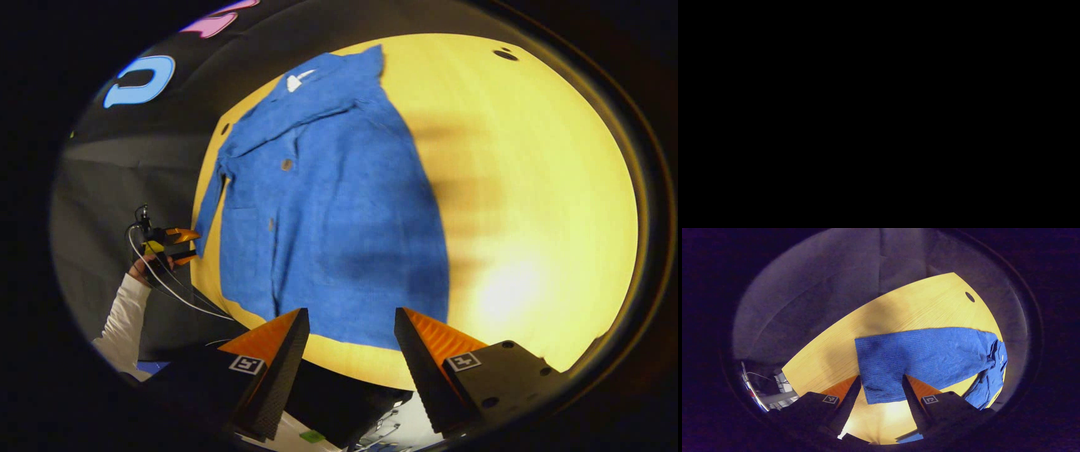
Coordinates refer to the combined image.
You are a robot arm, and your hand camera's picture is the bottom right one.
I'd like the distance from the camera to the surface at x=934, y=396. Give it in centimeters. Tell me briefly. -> The depth of the surface at x=934, y=396 is 7.3 centimeters.
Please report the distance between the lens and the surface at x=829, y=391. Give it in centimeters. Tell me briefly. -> The camera is separated from the surface at x=829, y=391 by 9.2 centimeters.
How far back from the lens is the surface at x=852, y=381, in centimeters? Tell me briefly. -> Seen from the camera, the surface at x=852, y=381 lies at a depth of 13.1 centimeters.
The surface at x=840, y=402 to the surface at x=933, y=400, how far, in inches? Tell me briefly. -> Between the surface at x=840, y=402 and the surface at x=933, y=400, the distance is 3.5 inches.
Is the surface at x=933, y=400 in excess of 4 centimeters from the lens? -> yes
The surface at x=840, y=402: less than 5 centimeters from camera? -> no
